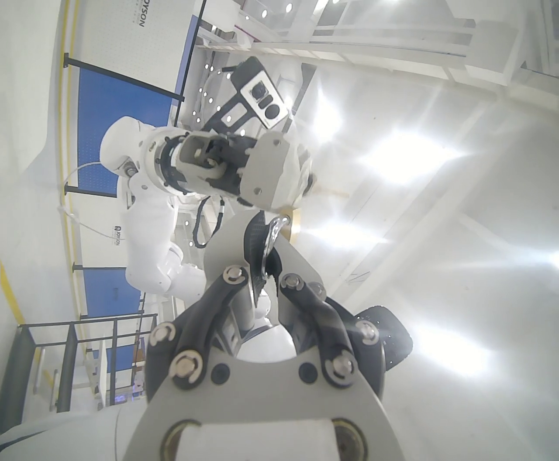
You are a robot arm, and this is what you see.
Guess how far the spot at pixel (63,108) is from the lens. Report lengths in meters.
Looks like 2.0 metres.
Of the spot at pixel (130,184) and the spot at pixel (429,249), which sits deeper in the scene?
The spot at pixel (429,249) lies farther out.
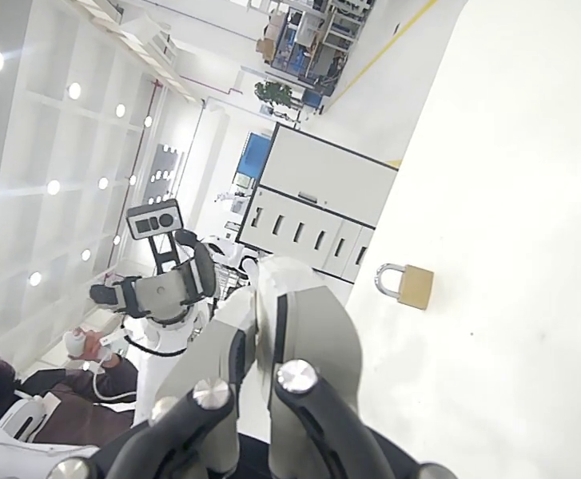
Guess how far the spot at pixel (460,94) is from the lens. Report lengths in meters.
Looks like 0.5 metres.
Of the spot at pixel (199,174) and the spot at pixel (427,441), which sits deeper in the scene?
The spot at pixel (199,174) lies farther out.
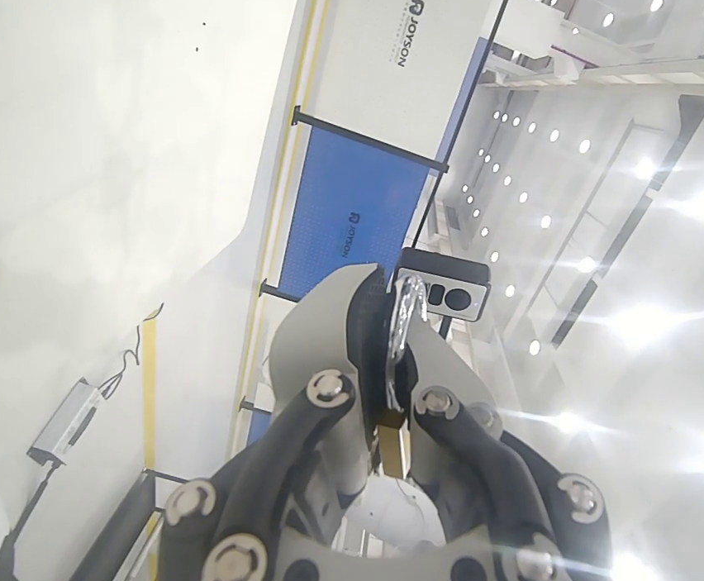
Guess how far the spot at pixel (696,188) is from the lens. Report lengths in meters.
Looks like 3.8 metres.
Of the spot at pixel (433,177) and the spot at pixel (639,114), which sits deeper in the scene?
The spot at pixel (639,114) lies farther out.
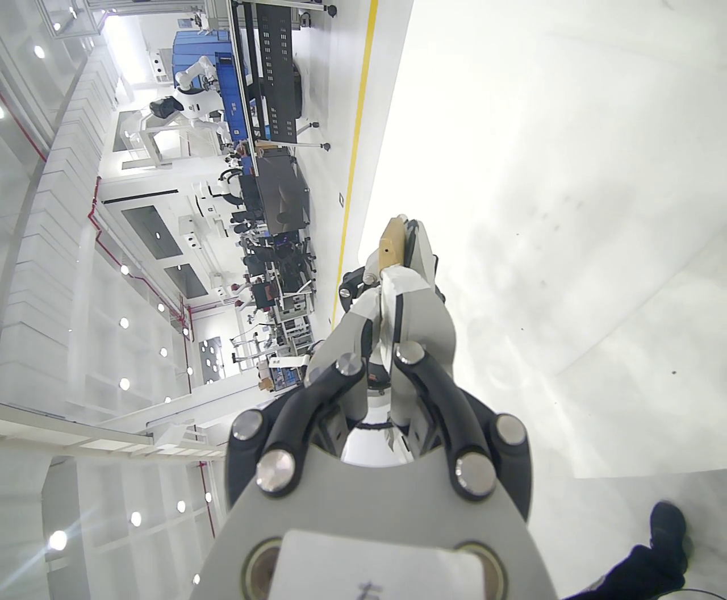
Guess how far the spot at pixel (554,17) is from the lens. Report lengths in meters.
Looks like 0.2 metres.
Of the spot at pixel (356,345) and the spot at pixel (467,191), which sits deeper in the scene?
The spot at pixel (467,191) lies farther out.
